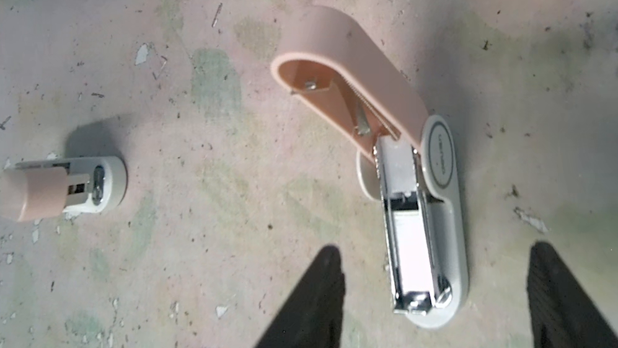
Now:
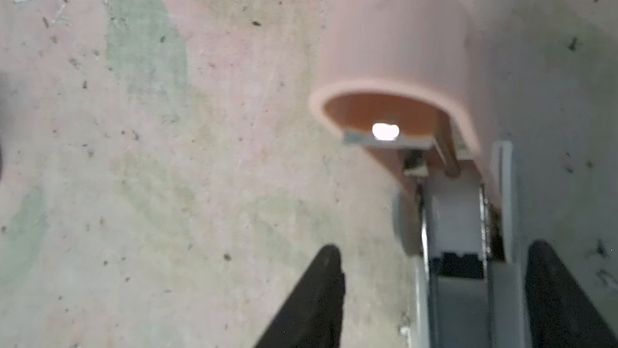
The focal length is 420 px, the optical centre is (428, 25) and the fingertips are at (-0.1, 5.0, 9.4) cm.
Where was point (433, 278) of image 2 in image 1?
[390, 213]
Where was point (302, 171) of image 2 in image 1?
[316, 158]
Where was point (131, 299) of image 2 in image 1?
[210, 265]
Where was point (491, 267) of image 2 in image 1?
[428, 203]
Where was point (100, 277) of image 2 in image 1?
[190, 251]
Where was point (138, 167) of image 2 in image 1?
[212, 169]
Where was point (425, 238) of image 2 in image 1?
[382, 185]
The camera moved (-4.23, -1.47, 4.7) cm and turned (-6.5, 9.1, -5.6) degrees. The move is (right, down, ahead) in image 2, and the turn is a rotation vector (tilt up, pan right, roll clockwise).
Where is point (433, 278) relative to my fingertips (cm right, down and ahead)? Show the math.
Same point in image 1: (390, 213)
Lens distortion: small
Without the rotation = (390, 213) rotated by (6.5, -9.1, 5.6) degrees = (308, 155)
Parallax in x = 308 - 433 = -125 px
Pixels from centre = 308 - 428 = -120 px
Depth = (focal length · move right - pixels from centre · move ahead) / parallax = (420 · (-4.23) - (-120) · 4.7) / (-125) = (-1776.6 - (-564)) / (-125) = -1212.6 / (-125) = 9.7 cm
Right of the camera ≈ 0.1 cm
Down from the camera ≈ 5.5 cm
Offset = (right, down, depth) - fingertips = (0.1, 5.5, 9.7) - (-0.1, 5.0, 9.4) = (0.2, 0.5, 0.3) cm
Between the fingers? yes
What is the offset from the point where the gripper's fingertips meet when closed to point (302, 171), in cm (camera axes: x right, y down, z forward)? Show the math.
Same point in image 1: (316, 158)
Lens distortion: small
Without the rotation = (316, 158) rotated by (6.5, -9.1, 5.6) degrees = (234, 98)
Parallax in y = 98 - 171 = -73 px
Pixels from centre = 98 - 25 = 73 px
Depth = (focal length · move down - pixels from centre · move ahead) / parallax = (420 · (-1.47) - 73 · 4.7) / (-73) = (-617.4 - 343.1) / (-73) = -960.5 / (-73) = 13.2 cm
Right of the camera ≈ -4.0 cm
Down from the camera ≈ 4.3 cm
Offset = (right, down, depth) - fingertips = (-4.0, 4.3, 13.2) - (-0.1, 5.0, 9.4) = (-3.9, -0.7, 3.8) cm
Between the fingers? no
